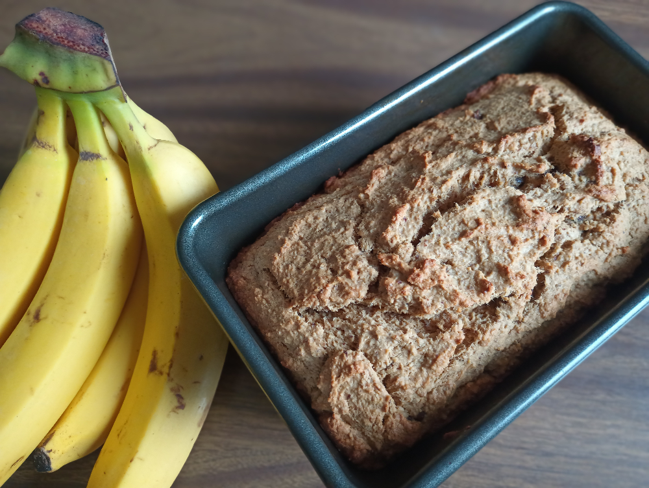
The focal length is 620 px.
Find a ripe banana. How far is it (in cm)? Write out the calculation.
Position in the image: (100, 387)
Edge pixels: (56, 470), (144, 247)
Apparent size = √((144 - 56)² + (470 - 247)²) = 240 px
Real size ≈ 12.2 cm
Distance from the camera = focal length × real size / apparent size = 620 × 12.2 / 240 = 31.5 cm
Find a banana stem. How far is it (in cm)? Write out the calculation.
Position in the image: (126, 127)
Edge pixels: (105, 97), (143, 151)
Apparent size = √((143 - 105)² + (151 - 97)²) = 66 px
Real size ≈ 3.0 cm
Distance from the camera = focal length × real size / apparent size = 620 × 3.0 / 66 = 28.2 cm
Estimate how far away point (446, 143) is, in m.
0.294
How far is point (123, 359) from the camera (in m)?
0.319
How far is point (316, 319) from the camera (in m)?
0.270
